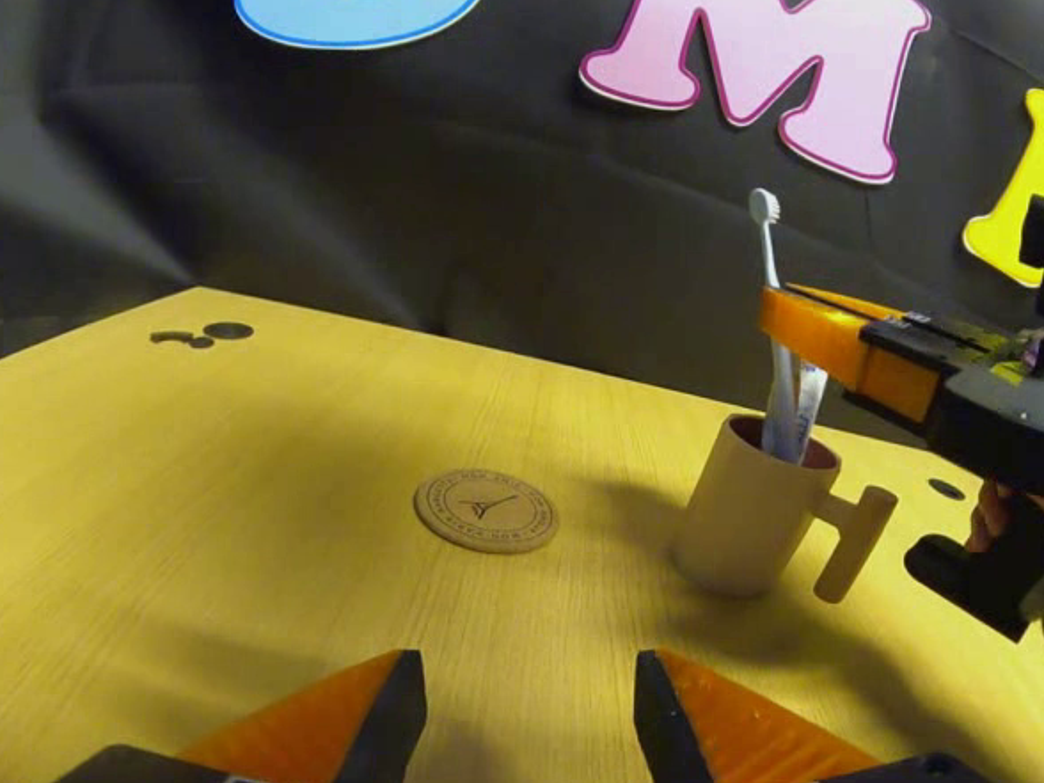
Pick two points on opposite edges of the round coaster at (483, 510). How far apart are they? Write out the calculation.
Real size ≈ 9.6 cm
Edge pixels: (415, 497), (556, 525)
Size in pixels = √((556 − 415)² + (525 − 497)²) = 144 px
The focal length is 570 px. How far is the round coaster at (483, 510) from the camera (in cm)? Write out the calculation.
Distance = focal length × real size / size in pixels = 570 × 9.6 / 144 = 38.0 cm
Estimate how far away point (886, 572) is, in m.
0.393
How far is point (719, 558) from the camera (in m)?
0.332
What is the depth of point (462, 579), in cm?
30.3
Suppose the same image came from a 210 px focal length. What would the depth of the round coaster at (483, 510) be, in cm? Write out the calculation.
Distance = focal length × real size / size in pixels = 210 × 9.6 / 144 = 14.0 cm
